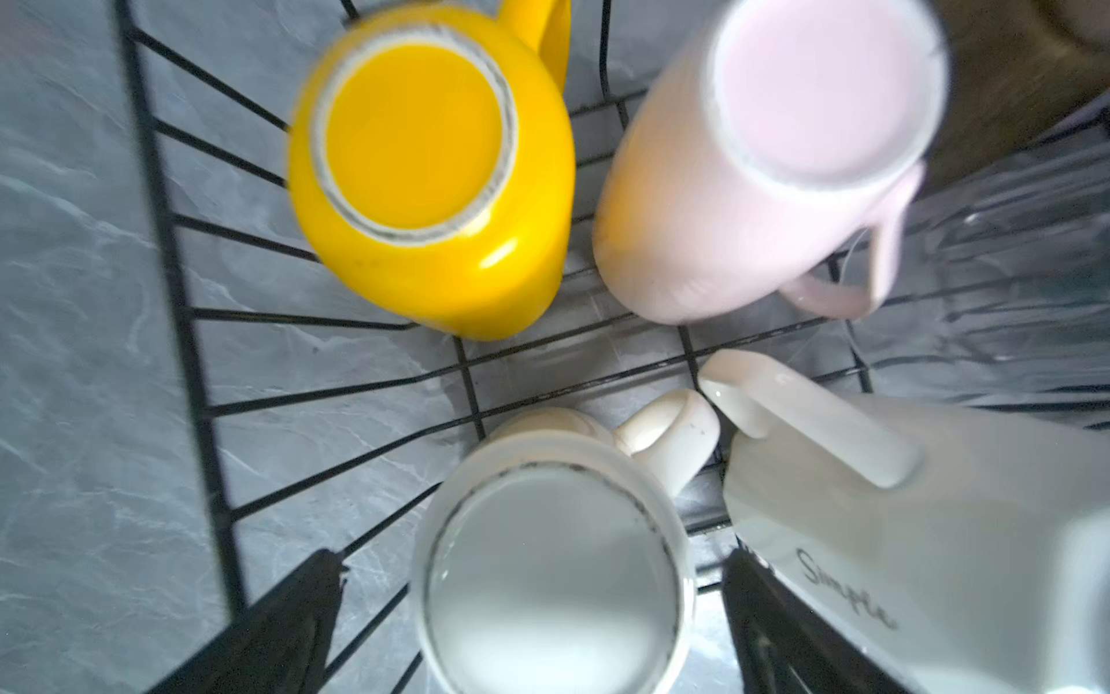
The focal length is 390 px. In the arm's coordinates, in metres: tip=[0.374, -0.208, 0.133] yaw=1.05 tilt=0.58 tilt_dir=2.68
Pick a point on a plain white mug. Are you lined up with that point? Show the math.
Plain white mug: at (550, 577)
Where the gripper would land: (531, 559)
Error right in the image ≈ 0.005 m
Error up in the image ≈ -0.004 m
Image right, in the arm's axes = (cos(yaw), sin(yaw)) = (cos(1.05), sin(1.05)) = (0.498, 0.867)
Image up, in the arm's axes = (-sin(yaw), cos(yaw)) = (-0.867, 0.498)
Move = error right × image right + error up × image up = 0.005 × (0.498, 0.867) + (-0.004) × (-0.867, 0.498) = (0.006, 0.002) m
Goal = tip + move = (0.374, -0.208) + (0.006, 0.002) = (0.380, -0.206) m
Length of the move = √(0.006² + 0.002²) = 0.006 m
Lined up (within 0.02 m)? 0.006 < 0.02, so yes
